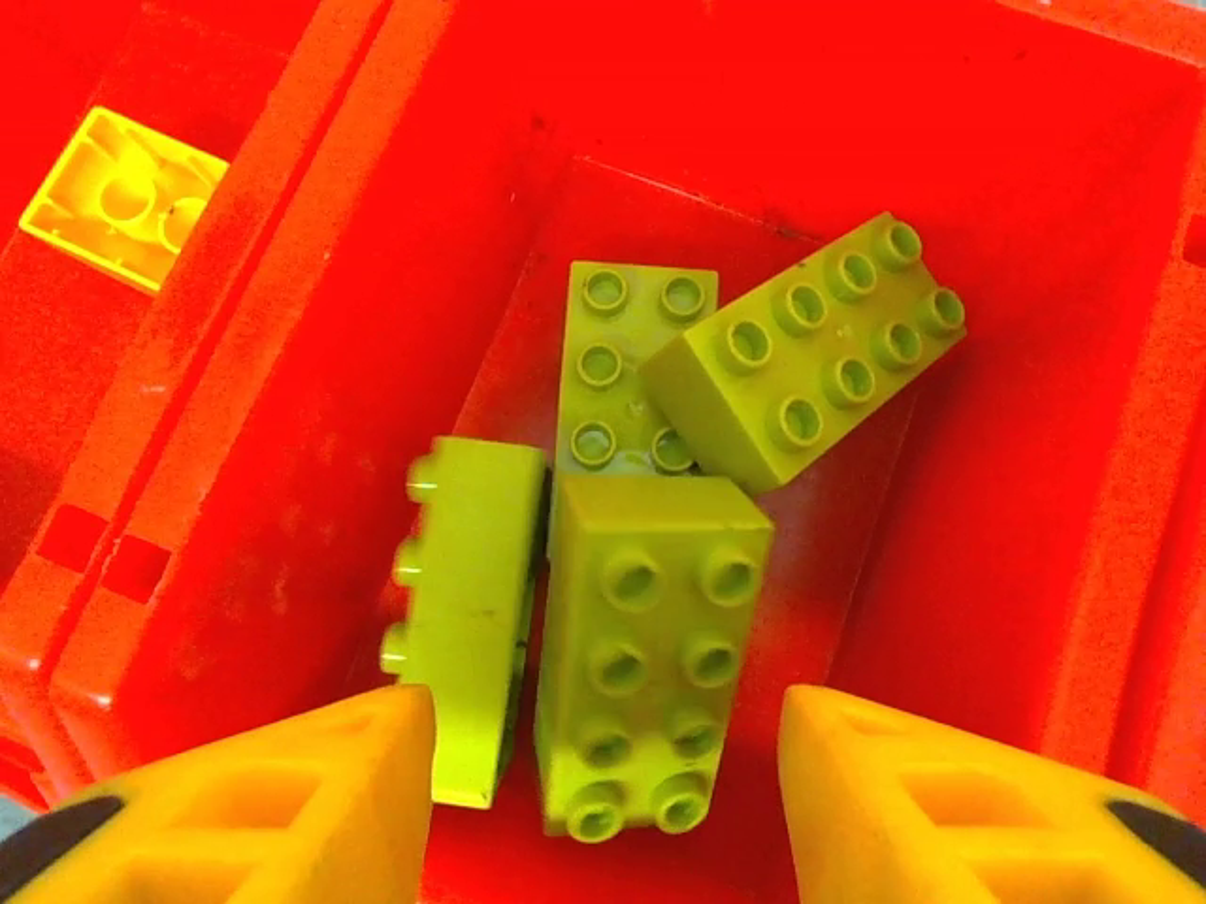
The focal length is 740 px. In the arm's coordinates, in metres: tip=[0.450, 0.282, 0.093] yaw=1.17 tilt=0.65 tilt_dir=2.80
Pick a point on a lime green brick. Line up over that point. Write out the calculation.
Lime green brick: at (466, 565)
Where the gripper would land: (618, 702)
Gap right in the image: about -0.027 m
Gap up in the image: about 0.021 m
Image right, in the arm's axes = (cos(yaw), sin(yaw)) = (cos(1.17), sin(1.17)) = (0.390, 0.921)
Image up, in the arm's axes = (-sin(yaw), cos(yaw)) = (-0.921, 0.390)
Move = gap right * image right + gap up * image up = -0.027 * (0.390, 0.921) + 0.021 * (-0.921, 0.390) = (-0.030, -0.017) m
Goal = tip + move = (0.450, 0.282) + (-0.030, -0.017) = (0.420, 0.265) m
Distance to move = sqrt((-0.030)^2 + (-0.017)^2) = 0.034 m
Lined up to begin with (within 0.02 m)? 0.034 >= 0.02, so no
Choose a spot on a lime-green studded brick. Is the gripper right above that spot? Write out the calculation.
Lime-green studded brick: at (767, 381)
Where the gripper would land: (618, 702)
Gap right in the image: about 0.025 m
Gap up in the image: about 0.053 m
Image right, in the arm's axes = (cos(yaw), sin(yaw)) = (cos(1.17), sin(1.17)) = (0.390, 0.921)
Image up, in the arm's axes = (-sin(yaw), cos(yaw)) = (-0.921, 0.390)
Move = gap right * image right + gap up * image up = 0.025 * (0.390, 0.921) + 0.053 * (-0.921, 0.390) = (-0.039, 0.044) m
Goal = tip + move = (0.450, 0.282) + (-0.039, 0.044) = (0.411, 0.326) m
Distance to move = sqrt((-0.039)^2 + 0.044^2) = 0.059 m
Lined up (within 0.02 m)? 0.059 >= 0.02, so no
